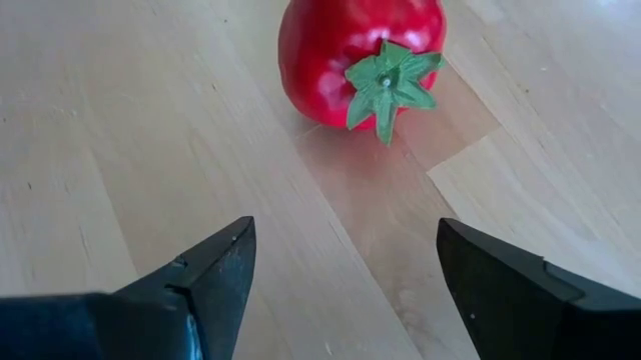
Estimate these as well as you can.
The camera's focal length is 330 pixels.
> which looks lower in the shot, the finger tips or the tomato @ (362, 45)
The finger tips
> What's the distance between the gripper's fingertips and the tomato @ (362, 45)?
Around 2.7 in
